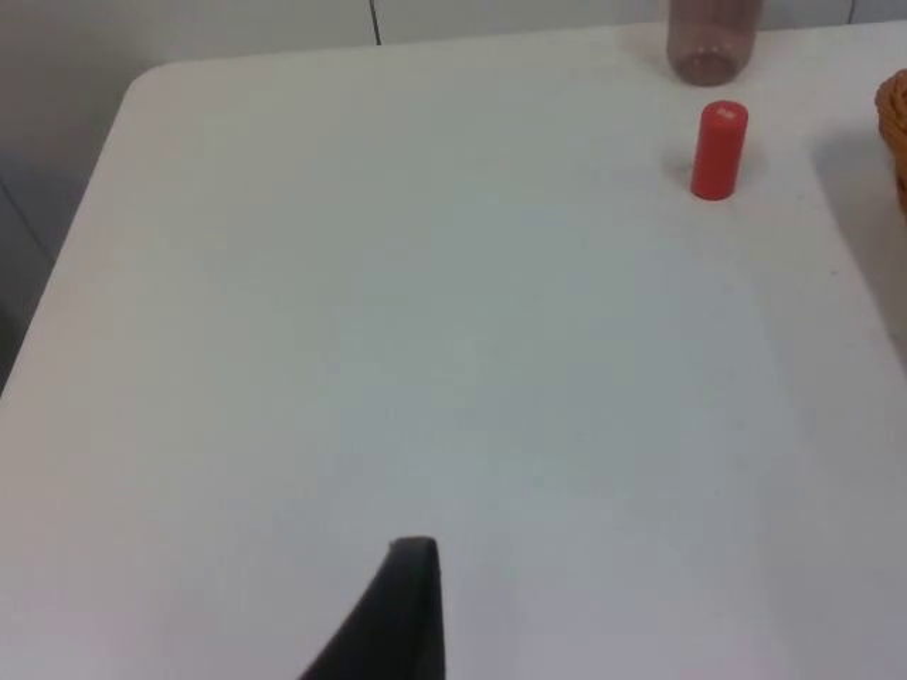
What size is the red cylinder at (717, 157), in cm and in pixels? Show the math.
Actual span ≈ 6.7 cm
Endpoints: (710, 198), (727, 101)
Span in pixels = √((727 − 710)² + (198 − 101)²) = 98 px
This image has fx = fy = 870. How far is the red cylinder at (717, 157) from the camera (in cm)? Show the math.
Depth = focal length × actual span ÷ span in pixels = 870 × 6.7 ÷ 98 = 59.5 cm
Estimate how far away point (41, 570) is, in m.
0.448
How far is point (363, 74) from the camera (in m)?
0.742
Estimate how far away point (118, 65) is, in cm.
77.9
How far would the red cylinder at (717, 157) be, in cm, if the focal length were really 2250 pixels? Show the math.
Depth = focal length × actual span ÷ span in pixels = 2250 × 6.7 ÷ 98 = 153.8 cm
